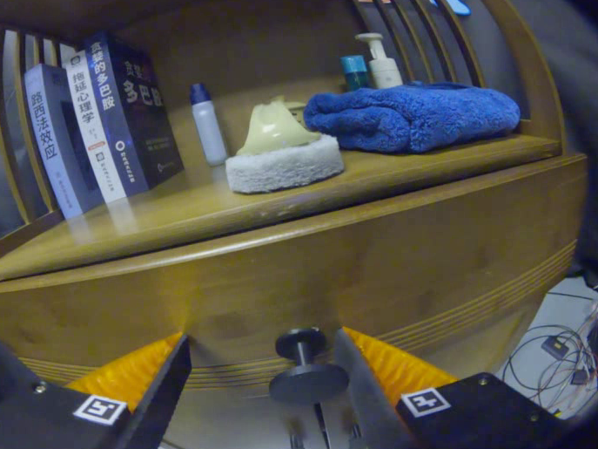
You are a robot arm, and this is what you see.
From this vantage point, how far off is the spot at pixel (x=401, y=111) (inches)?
Approx. 6.6 inches.

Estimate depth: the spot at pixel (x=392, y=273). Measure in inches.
Approx. 5.5 inches.

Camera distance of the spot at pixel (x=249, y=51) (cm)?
Approx. 40.0 centimetres.

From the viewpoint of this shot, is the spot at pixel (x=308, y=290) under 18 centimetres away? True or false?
True.

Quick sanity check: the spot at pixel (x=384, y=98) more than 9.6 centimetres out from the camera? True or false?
True.

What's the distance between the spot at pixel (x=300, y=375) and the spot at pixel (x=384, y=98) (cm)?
Approx. 19.9 centimetres.

